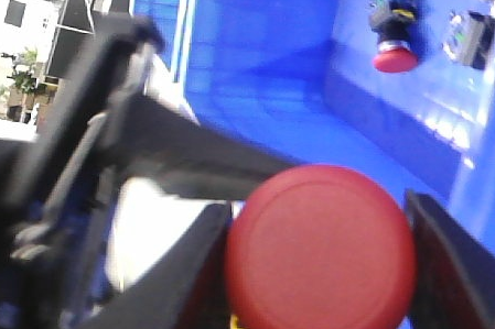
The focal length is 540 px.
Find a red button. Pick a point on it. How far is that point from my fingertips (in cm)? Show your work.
Where the fingertips would meet: at (319, 238), depth ≈ 11.7 cm
Red button: at (320, 249), depth ≈ 9.6 cm
Forward = object depth - fingertip depth = 9.6 - 11.7 = -2.1 cm
Right of the fingertips ≈ 0.0 cm
Down from the fingertips ≈ -0.4 cm
Straight-line distance = √(forward² + right² + down²) = √((-2.1)² + 0.0² + (-0.4)²) = 2.1 cm
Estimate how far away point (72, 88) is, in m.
0.161
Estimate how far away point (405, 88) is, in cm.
45.8
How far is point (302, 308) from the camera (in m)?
0.091
